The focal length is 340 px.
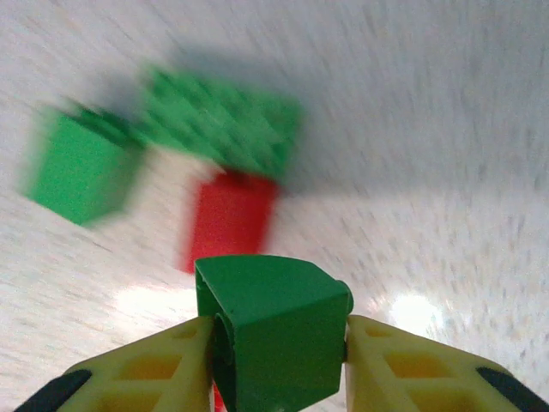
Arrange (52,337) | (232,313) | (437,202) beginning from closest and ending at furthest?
(232,313)
(437,202)
(52,337)

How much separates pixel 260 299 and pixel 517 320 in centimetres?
13.9

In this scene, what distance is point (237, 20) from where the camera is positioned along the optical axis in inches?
5.54

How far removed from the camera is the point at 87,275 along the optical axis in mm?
174

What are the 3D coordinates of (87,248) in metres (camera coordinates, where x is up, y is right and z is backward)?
(-0.020, -0.096, -0.171)

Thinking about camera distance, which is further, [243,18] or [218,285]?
[243,18]

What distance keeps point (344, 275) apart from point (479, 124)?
0.09m

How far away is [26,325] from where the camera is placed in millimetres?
185

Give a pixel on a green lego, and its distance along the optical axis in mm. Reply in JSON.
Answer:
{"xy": [274, 330], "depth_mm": 74}

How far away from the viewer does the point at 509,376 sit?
0.06m

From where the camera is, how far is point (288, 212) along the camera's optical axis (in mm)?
155

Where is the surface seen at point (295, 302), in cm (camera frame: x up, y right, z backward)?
(-2.2, 0.5, -7.8)

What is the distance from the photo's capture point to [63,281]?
0.580 feet

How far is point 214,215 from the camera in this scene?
126mm

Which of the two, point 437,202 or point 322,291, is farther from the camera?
point 437,202

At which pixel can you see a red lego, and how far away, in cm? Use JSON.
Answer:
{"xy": [230, 219], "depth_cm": 12.6}

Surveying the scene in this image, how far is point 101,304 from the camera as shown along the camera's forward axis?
0.18 m

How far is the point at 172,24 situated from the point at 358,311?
15.5 cm

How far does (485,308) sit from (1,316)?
252 mm
